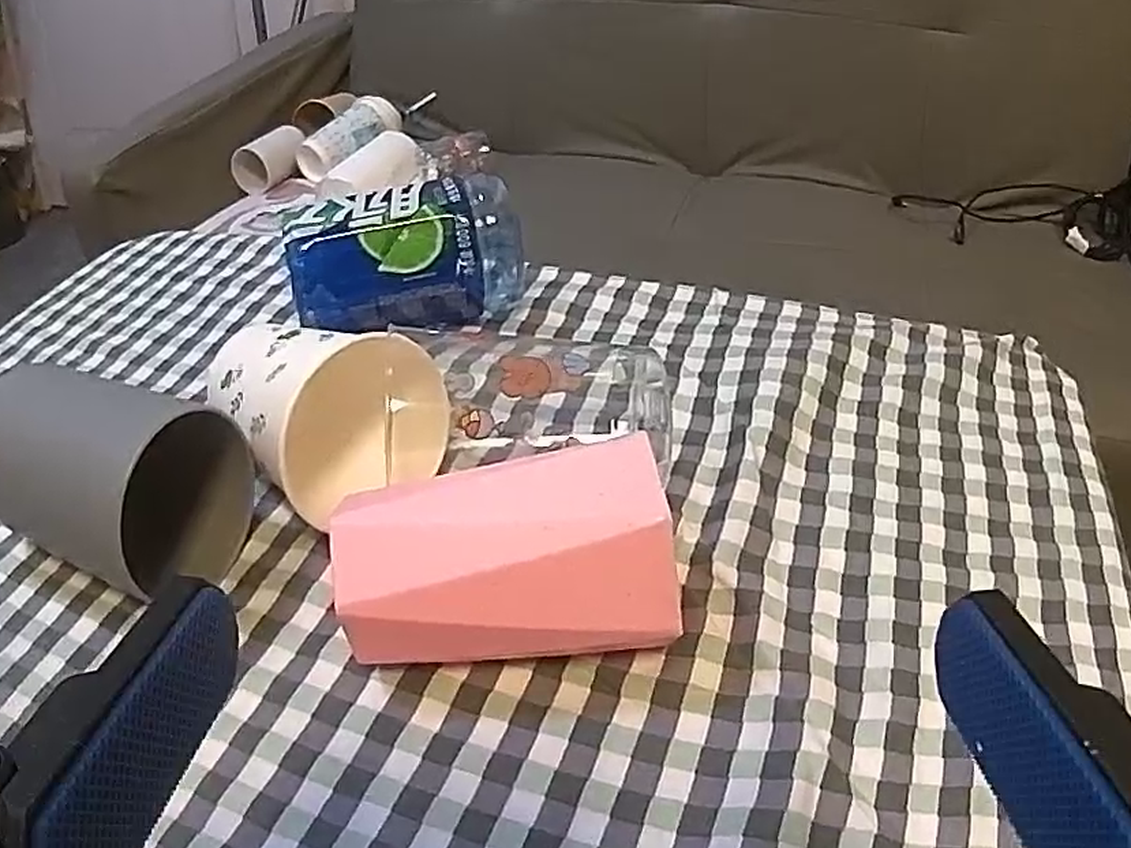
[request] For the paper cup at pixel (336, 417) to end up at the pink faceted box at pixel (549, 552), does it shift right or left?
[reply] right
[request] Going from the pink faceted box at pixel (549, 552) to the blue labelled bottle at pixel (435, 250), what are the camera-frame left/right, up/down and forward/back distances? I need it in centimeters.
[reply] left by 5.8, up by 9.7, forward by 15.5
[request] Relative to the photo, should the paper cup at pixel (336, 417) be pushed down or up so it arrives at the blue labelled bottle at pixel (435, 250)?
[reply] up
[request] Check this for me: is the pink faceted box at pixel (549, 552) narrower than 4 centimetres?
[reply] No
